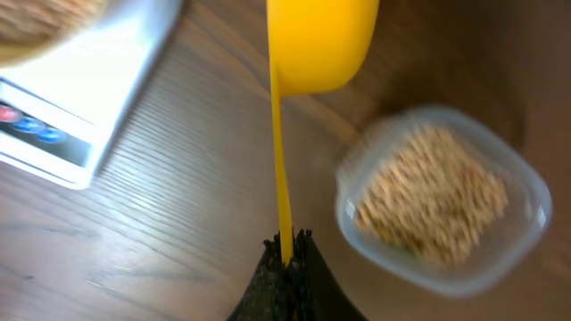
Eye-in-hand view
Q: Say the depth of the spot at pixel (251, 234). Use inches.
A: The depth is 10.9 in.
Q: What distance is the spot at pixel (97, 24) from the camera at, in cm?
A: I'd estimate 16.3 cm.
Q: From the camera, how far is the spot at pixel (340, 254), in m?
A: Roughly 0.300 m from the viewpoint.
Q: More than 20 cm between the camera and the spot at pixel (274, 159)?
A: Yes
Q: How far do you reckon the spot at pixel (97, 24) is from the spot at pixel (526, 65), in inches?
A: Straight line: 13.3 in.
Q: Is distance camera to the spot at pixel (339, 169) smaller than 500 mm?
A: Yes
